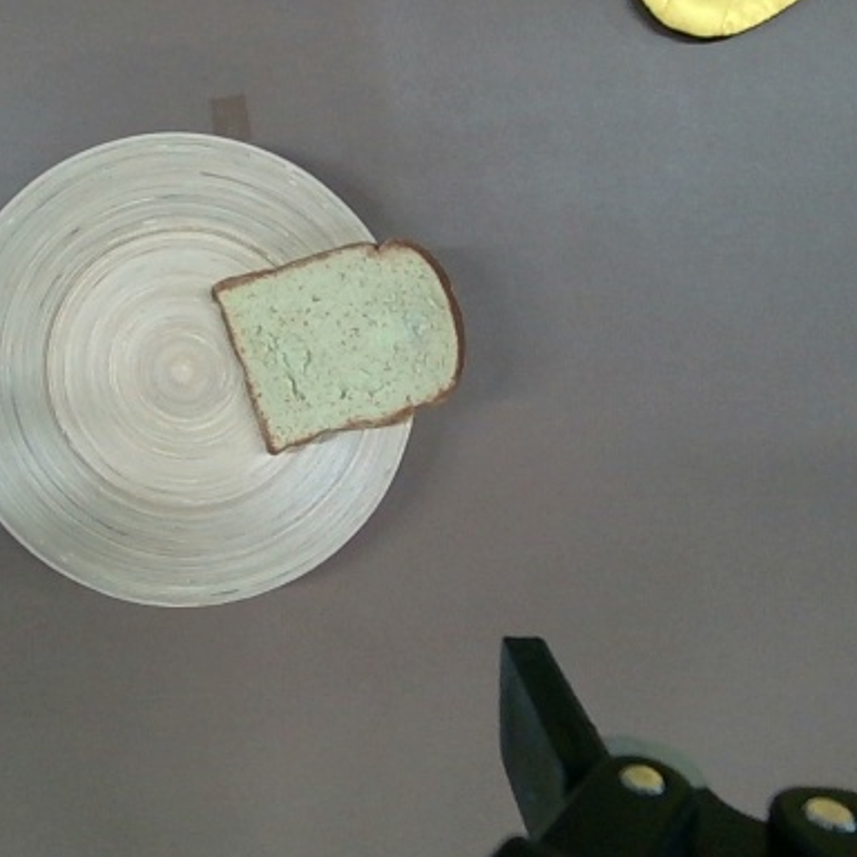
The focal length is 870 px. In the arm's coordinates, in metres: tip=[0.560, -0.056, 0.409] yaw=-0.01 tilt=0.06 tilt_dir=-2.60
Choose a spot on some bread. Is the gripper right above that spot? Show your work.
Bread: pixel (349, 342)
Where the gripper would land: (316, 361)
Offset right in the picture ~ 0.020 m
Offset up in the picture ~ 0.013 m
Picture right, in the arm's axes = (cos(yaw), sin(yaw)) = (cos(-0.01), sin(-0.01)) = (1.000, -0.010)
Picture up, in the arm's axes = (-sin(yaw), cos(yaw)) = (0.010, 1.000)
Move = offset right * picture right + offset up * picture up = 0.020 * (1.000, -0.010) + 0.013 * (0.010, 1.000) = (0.020, 0.013) m
New position = tip + move = (0.560, -0.056) + (0.020, 0.013) = (0.580, -0.043) m
Length of the move = sqrt(0.020**2 + 0.013**2) = 0.024 m
Lined up (within 0.02 m)? 0.024 >= 0.02, so no
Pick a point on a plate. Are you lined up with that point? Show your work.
Plate: pixel (97, 398)
Where the gripper would land: (316, 361)
Offset right in the picture ~ -0.149 m
Offset up in the picture ~ -0.027 m
Picture right, in the arm's axes = (cos(yaw), sin(yaw)) = (cos(-0.01), sin(-0.01)) = (1.000, -0.010)
Picture up, in the arm's axes = (-sin(yaw), cos(yaw)) = (0.010, 1.000)
Move = offset right * picture right + offset up * picture up = -0.149 * (1.000, -0.010) + (-0.027) * (0.010, 1.000) = (-0.149, -0.026) m
New position = tip + move = (0.560, -0.056) + (-0.149, -0.026) = (0.411, -0.082) m
Length of the move = sqrt((-0.149)**2 + (-0.026)**2) = 0.151 m
Lined up (within 0.02 m)? 0.151 >= 0.02, so no
